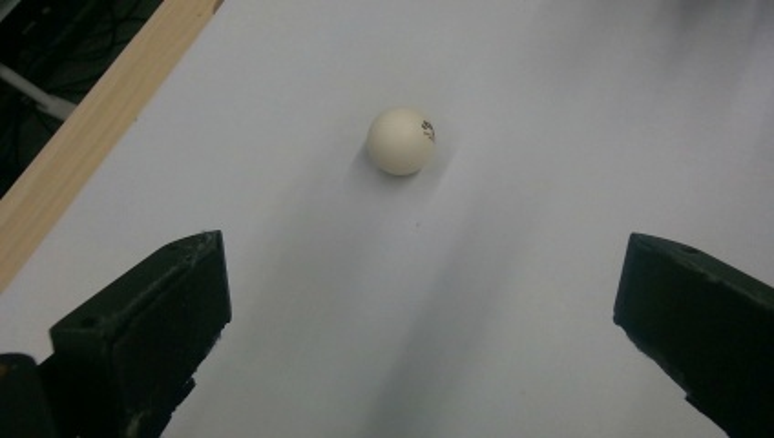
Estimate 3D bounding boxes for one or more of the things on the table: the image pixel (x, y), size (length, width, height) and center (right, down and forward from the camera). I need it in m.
- white ping pong ball: [400, 141]; [0.039, 0.032, 0.041]; [0.011, -0.040, 0.241] m

